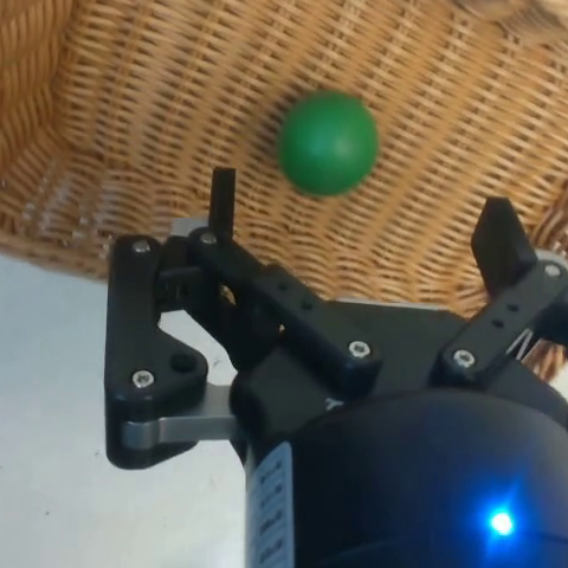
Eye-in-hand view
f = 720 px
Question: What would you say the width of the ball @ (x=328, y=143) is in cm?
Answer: 4 cm.

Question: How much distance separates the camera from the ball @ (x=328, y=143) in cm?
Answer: 30 cm.

